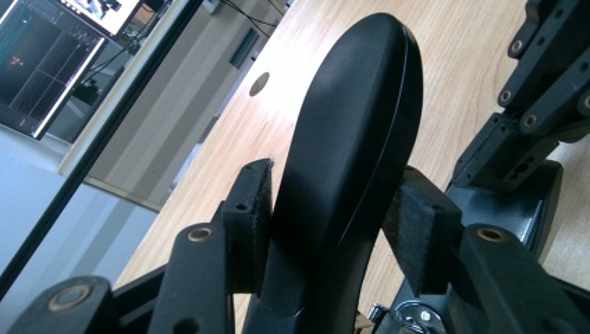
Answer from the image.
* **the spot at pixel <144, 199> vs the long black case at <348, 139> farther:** spot at pixel <144, 199>
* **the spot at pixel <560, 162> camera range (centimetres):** 16
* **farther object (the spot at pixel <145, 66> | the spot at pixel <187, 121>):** spot at pixel <187, 121>
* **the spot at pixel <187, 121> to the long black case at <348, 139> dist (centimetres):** 153
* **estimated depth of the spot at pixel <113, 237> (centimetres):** 134
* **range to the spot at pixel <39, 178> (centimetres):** 116
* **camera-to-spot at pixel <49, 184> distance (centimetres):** 118
